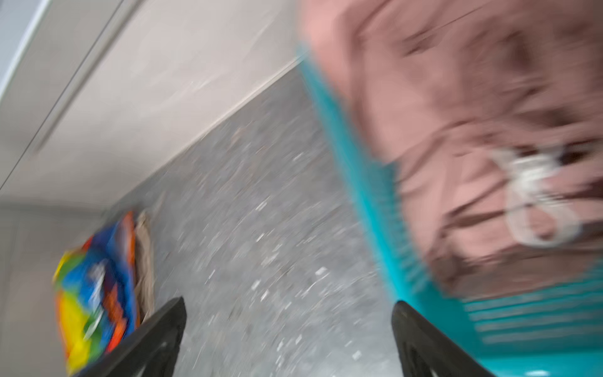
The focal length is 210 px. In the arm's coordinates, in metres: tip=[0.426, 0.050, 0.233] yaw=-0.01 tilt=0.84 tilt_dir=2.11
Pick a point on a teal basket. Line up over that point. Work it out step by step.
Teal basket: at (376, 201)
Where the gripper would land: (370, 261)
Offset right in the image ~ 0.026 m
Offset up in the image ~ 0.059 m
Image right, in the arm's axes = (cos(yaw), sin(yaw)) = (cos(-0.01), sin(-0.01)) = (1.000, -0.010)
Image up, in the arm's axes = (-sin(yaw), cos(yaw)) = (0.010, 1.000)
Move = offset right * image right + offset up * image up = 0.026 * (1.000, -0.010) + 0.059 * (0.010, 1.000) = (0.027, 0.059) m
Goal = tip + move = (0.426, 0.050) + (0.027, 0.059) = (0.453, 0.109) m
Distance to move = sqrt(0.027**2 + 0.059**2) = 0.065 m
Already lined up (within 0.02 m)? 0.065 >= 0.02, so no
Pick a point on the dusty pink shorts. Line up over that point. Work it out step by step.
Dusty pink shorts: at (457, 131)
Where the gripper would land: (370, 261)
Offset right in the image ~ 0.101 m
Offset up in the image ~ 0.124 m
Image right, in the arm's axes = (cos(yaw), sin(yaw)) = (cos(-0.01), sin(-0.01)) = (1.000, -0.010)
Image up, in the arm's axes = (-sin(yaw), cos(yaw)) = (0.010, 1.000)
Move = offset right * image right + offset up * image up = 0.101 * (1.000, -0.010) + 0.124 * (0.010, 1.000) = (0.102, 0.123) m
Goal = tip + move = (0.426, 0.050) + (0.102, 0.123) = (0.528, 0.173) m
Distance to move = sqrt(0.102**2 + 0.123**2) = 0.160 m
Already lined up (within 0.02 m)? 0.160 >= 0.02, so no
